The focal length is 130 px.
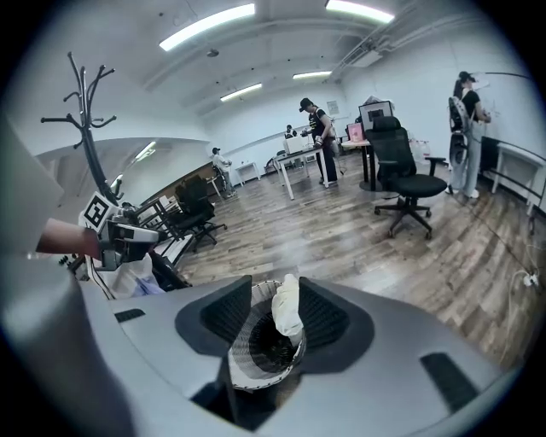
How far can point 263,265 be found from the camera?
1172 mm

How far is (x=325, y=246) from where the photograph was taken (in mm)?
1128

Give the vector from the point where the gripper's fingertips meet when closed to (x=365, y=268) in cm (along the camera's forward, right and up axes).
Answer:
(68.9, 67.5, -33.5)

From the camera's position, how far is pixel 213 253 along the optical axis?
5.291 ft

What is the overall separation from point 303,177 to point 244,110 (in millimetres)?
3388

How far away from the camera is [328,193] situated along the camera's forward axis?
6.689 feet

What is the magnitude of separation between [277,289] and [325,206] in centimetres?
145.8

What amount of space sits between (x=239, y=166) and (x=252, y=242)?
416.0 cm

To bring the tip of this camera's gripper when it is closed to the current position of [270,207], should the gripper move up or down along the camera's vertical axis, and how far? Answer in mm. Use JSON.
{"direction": "up", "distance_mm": 195}

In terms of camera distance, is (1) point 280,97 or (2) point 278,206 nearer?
(2) point 278,206

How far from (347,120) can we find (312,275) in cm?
567.8

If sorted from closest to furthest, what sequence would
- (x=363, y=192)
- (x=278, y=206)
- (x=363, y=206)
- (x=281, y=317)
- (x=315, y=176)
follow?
(x=281, y=317)
(x=363, y=206)
(x=363, y=192)
(x=278, y=206)
(x=315, y=176)

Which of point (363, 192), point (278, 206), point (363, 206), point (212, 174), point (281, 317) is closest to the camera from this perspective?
point (281, 317)

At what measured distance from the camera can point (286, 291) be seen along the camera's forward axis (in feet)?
1.433

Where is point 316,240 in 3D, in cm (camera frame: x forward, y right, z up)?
(123.1, 41.7, -24.3)

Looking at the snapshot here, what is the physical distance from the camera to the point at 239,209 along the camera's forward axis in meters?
2.730

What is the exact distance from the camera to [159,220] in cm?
194.4

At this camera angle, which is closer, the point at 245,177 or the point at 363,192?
the point at 363,192

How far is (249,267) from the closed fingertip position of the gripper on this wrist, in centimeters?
121.4

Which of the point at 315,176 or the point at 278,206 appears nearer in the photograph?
the point at 278,206

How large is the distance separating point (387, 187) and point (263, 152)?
4583 millimetres

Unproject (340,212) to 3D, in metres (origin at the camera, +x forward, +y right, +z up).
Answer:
(1.486, 0.813, 0.046)

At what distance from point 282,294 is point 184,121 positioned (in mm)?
4571

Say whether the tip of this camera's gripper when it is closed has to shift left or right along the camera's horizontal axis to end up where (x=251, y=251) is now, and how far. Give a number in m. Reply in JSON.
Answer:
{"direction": "left", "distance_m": 0.261}

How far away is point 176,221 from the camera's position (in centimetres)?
213.0

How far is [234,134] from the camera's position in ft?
13.888

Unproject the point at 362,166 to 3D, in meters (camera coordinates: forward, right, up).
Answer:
(2.626, 2.085, 1.172)
